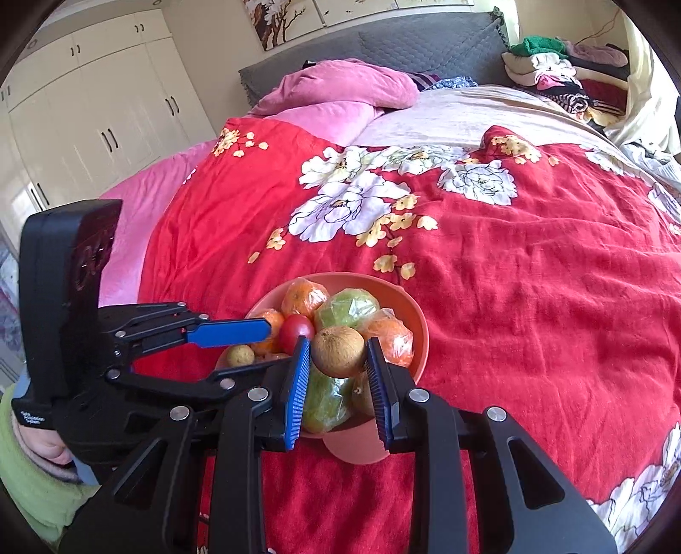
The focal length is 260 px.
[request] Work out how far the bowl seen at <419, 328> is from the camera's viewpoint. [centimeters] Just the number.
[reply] 16.2
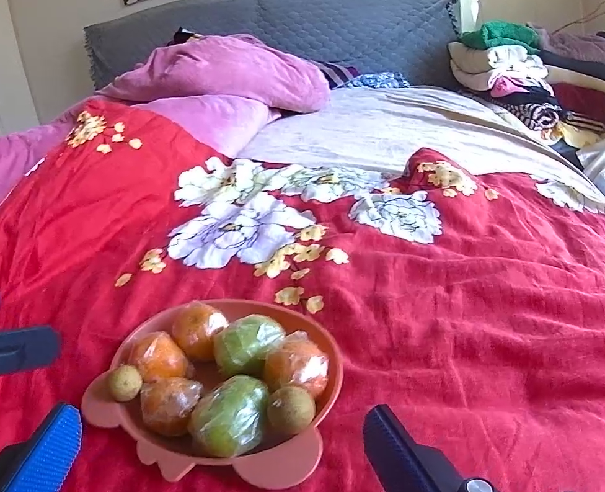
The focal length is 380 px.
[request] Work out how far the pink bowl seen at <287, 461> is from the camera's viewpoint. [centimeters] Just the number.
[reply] 17.0
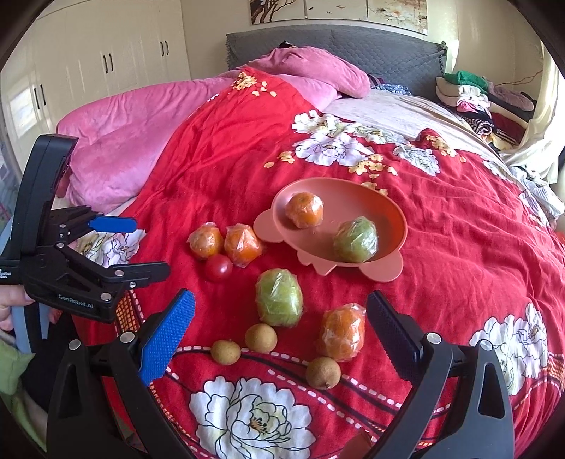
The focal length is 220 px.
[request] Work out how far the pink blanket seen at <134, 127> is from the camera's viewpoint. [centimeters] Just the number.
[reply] 33.6
